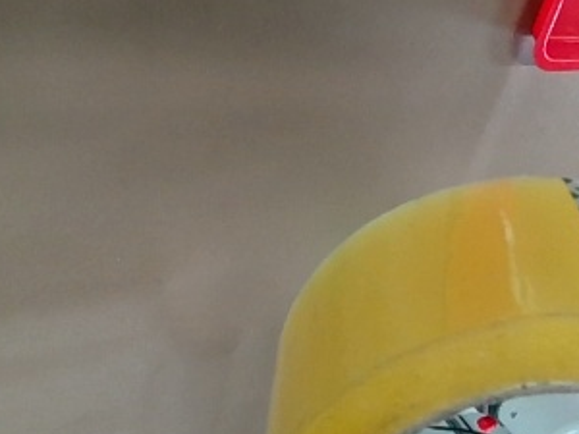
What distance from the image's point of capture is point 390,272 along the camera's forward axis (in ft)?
0.48

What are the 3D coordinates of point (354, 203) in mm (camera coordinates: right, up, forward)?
(69, 14, 784)

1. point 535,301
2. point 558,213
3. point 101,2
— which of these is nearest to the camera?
point 535,301

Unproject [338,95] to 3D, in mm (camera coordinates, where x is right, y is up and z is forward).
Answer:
(46, 111, 683)

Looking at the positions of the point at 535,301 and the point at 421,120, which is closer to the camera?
the point at 535,301

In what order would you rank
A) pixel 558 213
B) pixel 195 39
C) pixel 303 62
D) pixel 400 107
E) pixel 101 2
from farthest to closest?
pixel 400 107, pixel 303 62, pixel 195 39, pixel 101 2, pixel 558 213

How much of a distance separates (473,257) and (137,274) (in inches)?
22.75

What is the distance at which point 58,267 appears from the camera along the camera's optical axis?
63.9 centimetres

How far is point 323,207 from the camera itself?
0.76m

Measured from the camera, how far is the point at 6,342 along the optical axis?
2.159 feet

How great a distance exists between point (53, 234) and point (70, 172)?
5.9 cm

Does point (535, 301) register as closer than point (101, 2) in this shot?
Yes

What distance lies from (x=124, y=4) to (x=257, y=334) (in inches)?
16.43

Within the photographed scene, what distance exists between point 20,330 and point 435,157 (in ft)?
1.46

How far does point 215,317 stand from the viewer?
78.0 cm

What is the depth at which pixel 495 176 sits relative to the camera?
0.89m

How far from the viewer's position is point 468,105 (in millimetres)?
781

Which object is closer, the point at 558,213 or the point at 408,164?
the point at 558,213

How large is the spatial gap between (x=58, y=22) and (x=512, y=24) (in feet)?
1.47

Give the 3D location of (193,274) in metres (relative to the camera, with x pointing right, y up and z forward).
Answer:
(-0.090, -0.055, 0.726)

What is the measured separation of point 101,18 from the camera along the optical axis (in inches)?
20.84

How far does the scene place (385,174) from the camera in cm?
78.0

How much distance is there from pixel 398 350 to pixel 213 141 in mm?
529
